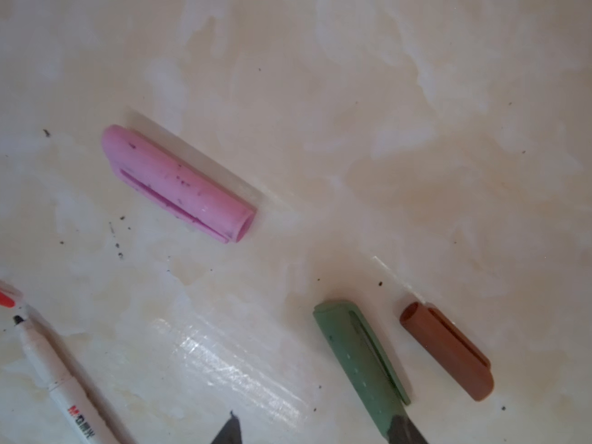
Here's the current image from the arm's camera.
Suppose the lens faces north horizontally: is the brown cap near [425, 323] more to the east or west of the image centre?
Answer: east
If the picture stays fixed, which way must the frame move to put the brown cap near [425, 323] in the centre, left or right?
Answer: right
